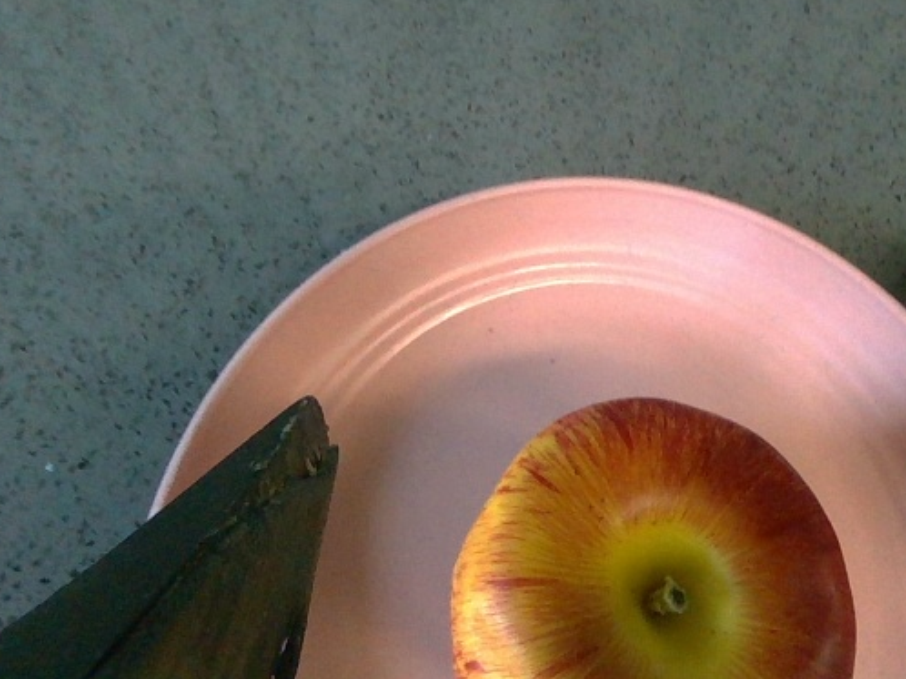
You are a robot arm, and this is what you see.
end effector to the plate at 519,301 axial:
0.094 metres.
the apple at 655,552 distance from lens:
0.118 metres.
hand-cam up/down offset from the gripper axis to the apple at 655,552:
0.032 metres down.
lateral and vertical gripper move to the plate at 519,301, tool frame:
0.019 metres to the left / 0.045 metres down.
